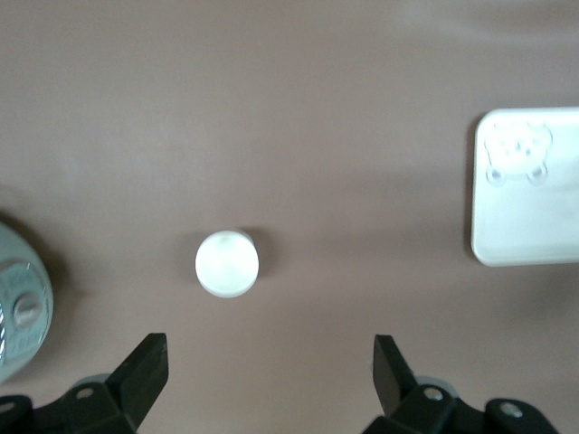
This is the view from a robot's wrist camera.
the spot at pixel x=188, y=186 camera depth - 49.1cm
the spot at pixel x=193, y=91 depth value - 47.3cm
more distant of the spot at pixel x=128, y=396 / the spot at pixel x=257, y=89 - The spot at pixel x=257, y=89
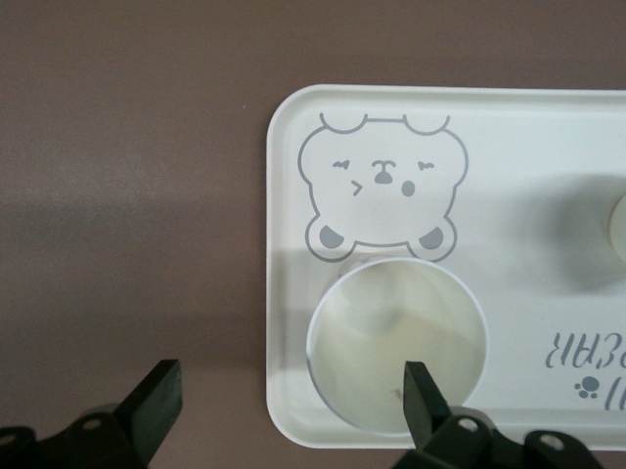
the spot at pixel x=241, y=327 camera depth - 24.2cm
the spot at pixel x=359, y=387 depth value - 20.3cm
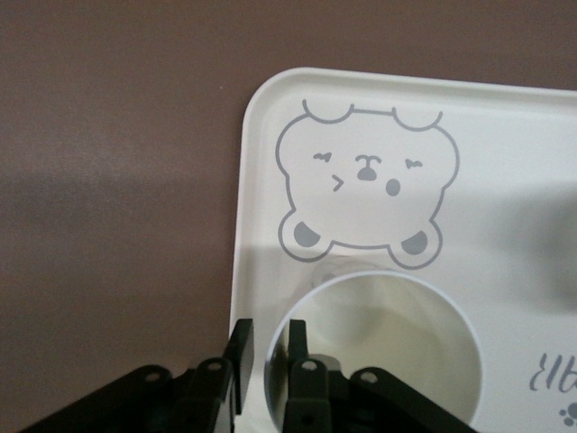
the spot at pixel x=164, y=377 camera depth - 11.1cm
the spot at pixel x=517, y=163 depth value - 19.9cm
